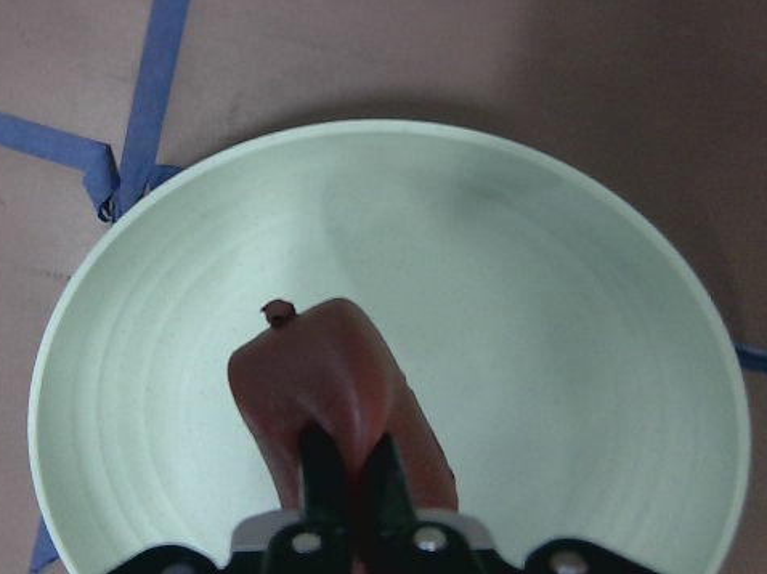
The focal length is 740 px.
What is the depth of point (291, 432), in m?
0.153
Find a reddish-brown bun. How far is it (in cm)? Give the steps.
Location: (324, 393)
Opposite edges: (261, 453), (408, 386)
Apparent size = √((408 - 261)² + (453 - 386)²) = 162 px
Actual size ≈ 3.5 cm
Depth = focal length × actual size / apparent size = 740 × 3.5 / 162 = 16.0 cm
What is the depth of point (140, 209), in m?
0.193
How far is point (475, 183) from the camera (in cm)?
19.8
